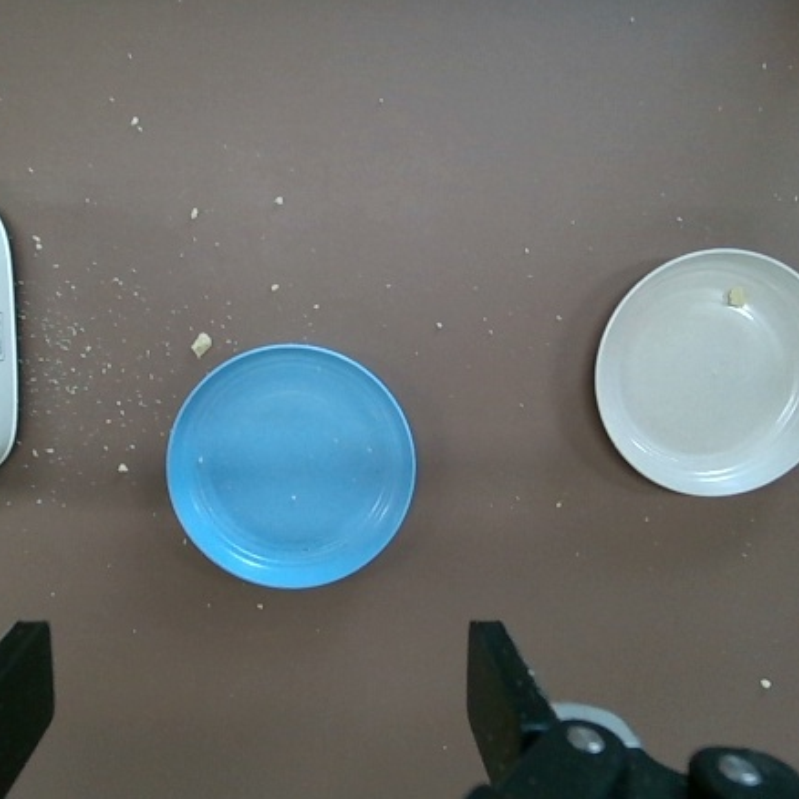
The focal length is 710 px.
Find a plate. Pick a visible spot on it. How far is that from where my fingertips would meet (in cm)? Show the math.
Where the fingertips would meet: at (262, 636), depth: about 16.4 cm
Plate: at (721, 365), depth: about 56.1 cm
Forward = object depth - fingertip depth = 56.1 - 16.4 = 39.7 cm
Right of the fingertips: about 34.2 cm
Down from the fingertips: about -6.5 cm
Distance = sqrt(forward^2 + right^2 + down^2) = sqrt(39.7^2 + 34.2^2 + (-6.5)^2) = 52.8 cm
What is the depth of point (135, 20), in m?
0.56
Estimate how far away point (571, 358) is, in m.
0.58
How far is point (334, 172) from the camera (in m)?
0.57
